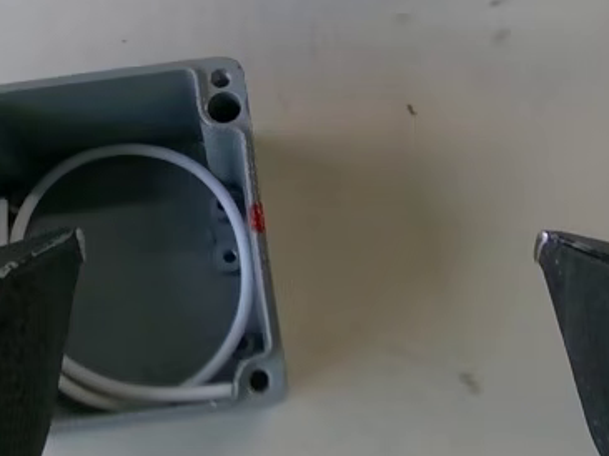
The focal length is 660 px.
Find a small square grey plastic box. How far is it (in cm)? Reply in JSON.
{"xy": [157, 292], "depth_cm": 16.5}
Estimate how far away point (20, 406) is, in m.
0.08
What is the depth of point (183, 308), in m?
0.16
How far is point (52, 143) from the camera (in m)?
0.17
